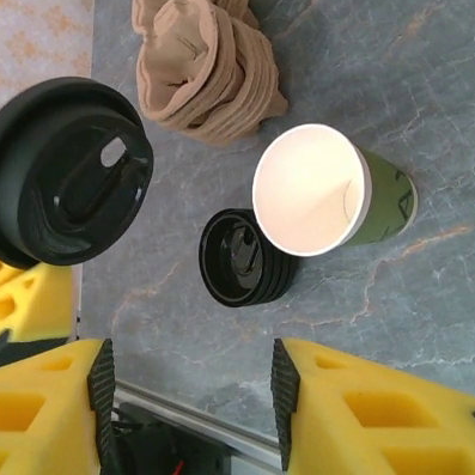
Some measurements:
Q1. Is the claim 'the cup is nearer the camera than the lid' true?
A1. no

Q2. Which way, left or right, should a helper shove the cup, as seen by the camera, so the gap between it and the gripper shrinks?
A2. left

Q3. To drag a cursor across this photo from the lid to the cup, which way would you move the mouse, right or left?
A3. right

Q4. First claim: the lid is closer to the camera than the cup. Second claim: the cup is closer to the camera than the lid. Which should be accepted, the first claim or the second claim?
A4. the first claim

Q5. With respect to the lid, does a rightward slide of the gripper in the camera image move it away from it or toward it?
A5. away from it

